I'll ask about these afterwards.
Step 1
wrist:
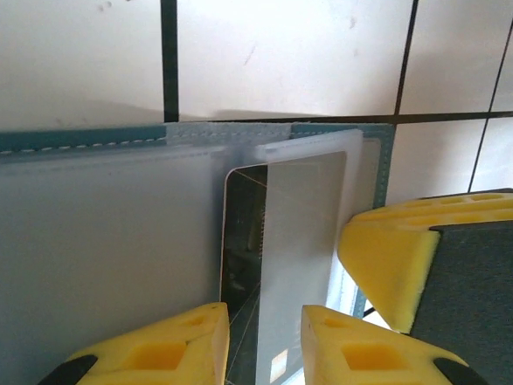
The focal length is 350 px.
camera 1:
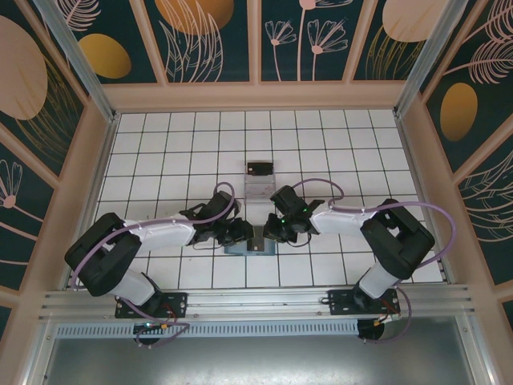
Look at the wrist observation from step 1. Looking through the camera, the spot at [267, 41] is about 9.6 centimetres away.
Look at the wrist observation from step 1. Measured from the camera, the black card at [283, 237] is 11.6 centimetres away.
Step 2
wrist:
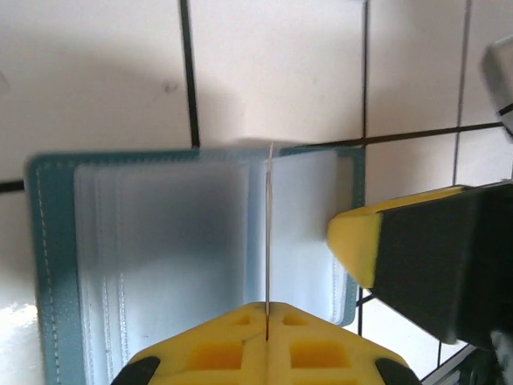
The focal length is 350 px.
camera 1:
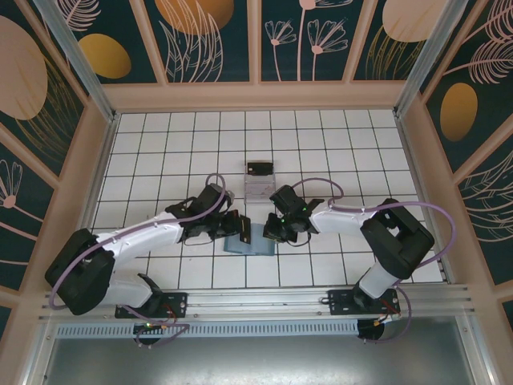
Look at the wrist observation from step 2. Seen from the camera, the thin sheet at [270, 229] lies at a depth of 15.7 centimetres.
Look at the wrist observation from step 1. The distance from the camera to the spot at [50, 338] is 7.9 centimetres.
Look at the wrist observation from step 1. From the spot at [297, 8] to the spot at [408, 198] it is 11.1 centimetres.
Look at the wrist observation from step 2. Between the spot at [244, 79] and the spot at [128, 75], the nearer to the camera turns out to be the spot at [128, 75].
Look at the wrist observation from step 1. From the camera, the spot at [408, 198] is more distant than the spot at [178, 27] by 9.1 centimetres.
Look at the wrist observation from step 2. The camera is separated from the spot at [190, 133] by 13.7 centimetres.
